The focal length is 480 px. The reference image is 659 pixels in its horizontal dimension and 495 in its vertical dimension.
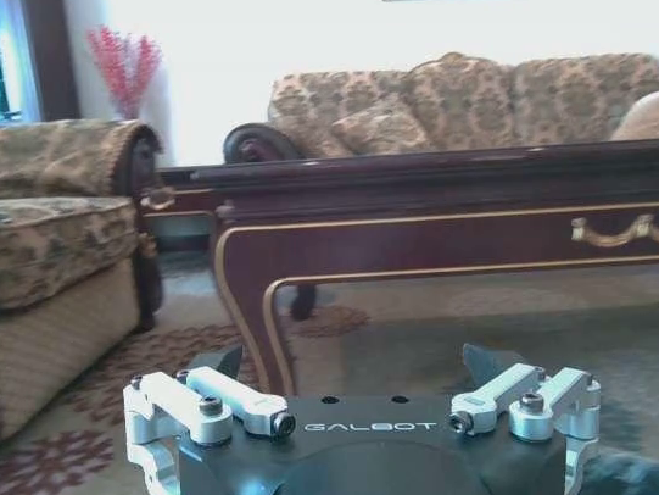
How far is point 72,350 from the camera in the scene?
1.095 meters

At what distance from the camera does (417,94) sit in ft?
8.200

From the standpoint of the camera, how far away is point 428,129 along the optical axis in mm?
2479

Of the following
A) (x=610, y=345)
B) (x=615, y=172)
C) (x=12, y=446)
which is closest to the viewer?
(x=615, y=172)

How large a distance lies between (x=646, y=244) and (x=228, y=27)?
99.47 inches

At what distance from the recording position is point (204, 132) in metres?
2.818

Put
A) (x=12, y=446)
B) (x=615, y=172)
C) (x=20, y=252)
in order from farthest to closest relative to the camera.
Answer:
(x=12, y=446) → (x=20, y=252) → (x=615, y=172)

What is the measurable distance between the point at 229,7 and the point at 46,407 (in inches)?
92.60

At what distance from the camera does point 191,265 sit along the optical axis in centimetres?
244.3

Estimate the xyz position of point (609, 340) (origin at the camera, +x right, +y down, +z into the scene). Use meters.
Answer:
(0.730, 0.243, 1.246)

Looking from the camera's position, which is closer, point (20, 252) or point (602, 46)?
point (20, 252)

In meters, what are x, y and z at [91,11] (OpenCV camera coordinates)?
(-1.347, -1.338, 2.695)

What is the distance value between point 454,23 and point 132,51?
5.974 ft

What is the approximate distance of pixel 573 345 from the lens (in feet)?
4.028

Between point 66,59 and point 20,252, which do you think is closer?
point 20,252

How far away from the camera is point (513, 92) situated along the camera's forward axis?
8.178ft

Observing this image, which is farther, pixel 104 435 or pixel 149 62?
pixel 149 62

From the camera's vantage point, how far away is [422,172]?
76.7 centimetres

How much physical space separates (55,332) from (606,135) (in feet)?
8.167

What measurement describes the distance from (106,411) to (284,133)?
1.275m

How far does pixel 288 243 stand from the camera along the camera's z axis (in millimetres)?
813

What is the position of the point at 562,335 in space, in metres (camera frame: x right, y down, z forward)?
(0.629, 0.239, 1.294)

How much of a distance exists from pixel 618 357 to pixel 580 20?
2307mm
